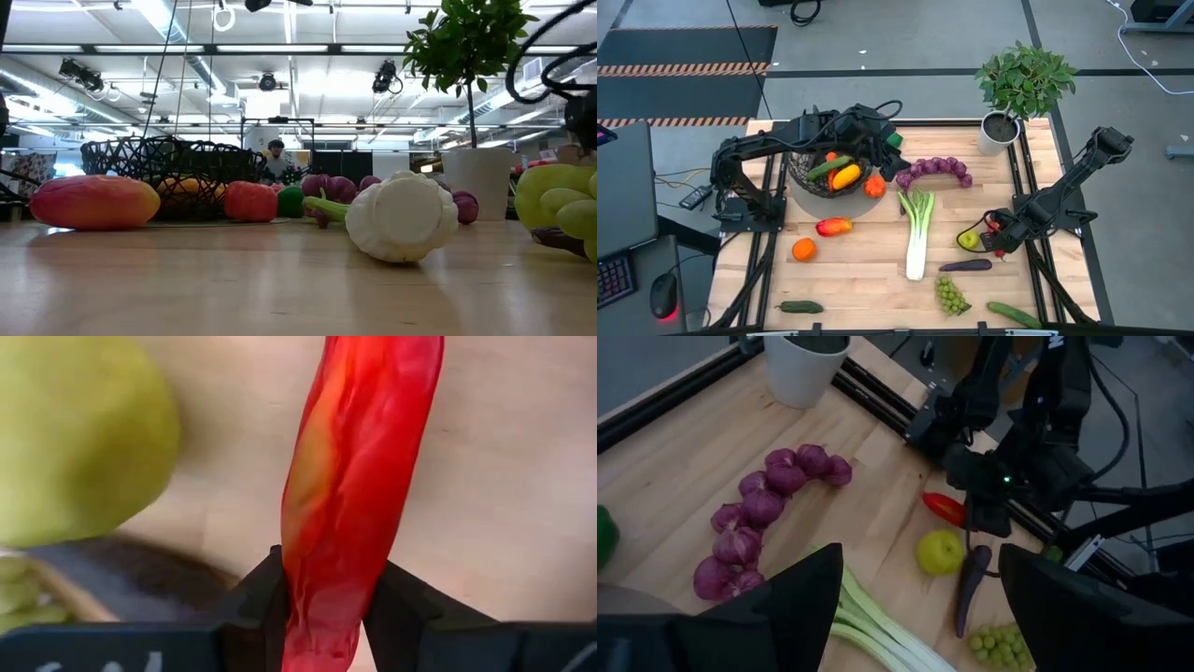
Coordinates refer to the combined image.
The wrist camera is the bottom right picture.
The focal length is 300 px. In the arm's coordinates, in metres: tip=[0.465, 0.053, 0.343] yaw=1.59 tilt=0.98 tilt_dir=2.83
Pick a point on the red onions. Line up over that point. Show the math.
Red onions: pixel (765, 513)
Where the gripper would land: (784, 654)
Gap right in the image ≈ -0.061 m
Gap up in the image ≈ 0.144 m
Image right, in the arm's axes = (cos(yaw), sin(yaw)) = (cos(1.59), sin(1.59)) = (-0.019, 1.000)
Image up, in the arm's axes = (-sin(yaw), cos(yaw)) = (-1.000, -0.019)
Move = gap right * image right + gap up * image up = -0.061 * (-0.019, 1.000) + 0.144 * (-1.000, -0.019) = (-0.143, -0.064) m
Target = tip + move = (0.465, 0.053) + (-0.143, -0.064) = (0.322, -0.011) m
Length of the move = sqrt((-0.143)^2 + (-0.064)^2) = 0.157 m
Lined up before the move (within 0.02 m)? 0.157 >= 0.02, so no
